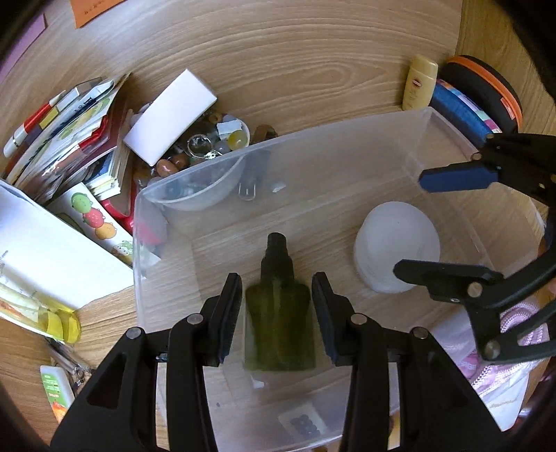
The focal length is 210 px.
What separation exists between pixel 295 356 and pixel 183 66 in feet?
0.79

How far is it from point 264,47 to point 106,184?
18.7 centimetres

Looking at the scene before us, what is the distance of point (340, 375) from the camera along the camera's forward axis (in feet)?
0.39

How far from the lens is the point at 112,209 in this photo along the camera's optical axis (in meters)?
0.12

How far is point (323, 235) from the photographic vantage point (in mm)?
175

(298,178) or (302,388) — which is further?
(298,178)

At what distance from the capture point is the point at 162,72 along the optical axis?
13.9 centimetres

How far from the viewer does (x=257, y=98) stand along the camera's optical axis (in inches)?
8.09

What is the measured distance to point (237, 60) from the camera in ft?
0.53

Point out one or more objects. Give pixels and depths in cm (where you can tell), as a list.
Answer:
- dark green spray bottle (279, 319): 9.4 cm
- yellow tube (419, 83): 20.2 cm
- white frosted round jar (396, 243): 12.7 cm
- clear plastic bin (347, 138)
- white box (170, 115): 12.1 cm

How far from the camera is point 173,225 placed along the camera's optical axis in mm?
169

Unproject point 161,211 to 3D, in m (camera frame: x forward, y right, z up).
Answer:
(0.143, -0.087, 0.010)

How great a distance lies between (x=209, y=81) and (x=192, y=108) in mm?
76

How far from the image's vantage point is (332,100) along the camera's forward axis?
23.8 cm

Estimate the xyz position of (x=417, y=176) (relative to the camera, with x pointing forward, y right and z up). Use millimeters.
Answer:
(190, 150, 52)

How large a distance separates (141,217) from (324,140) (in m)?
0.13

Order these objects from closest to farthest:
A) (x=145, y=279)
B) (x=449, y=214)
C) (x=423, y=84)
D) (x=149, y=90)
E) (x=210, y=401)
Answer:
(x=145, y=279) < (x=210, y=401) < (x=149, y=90) < (x=449, y=214) < (x=423, y=84)

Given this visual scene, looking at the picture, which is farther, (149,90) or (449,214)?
(449,214)
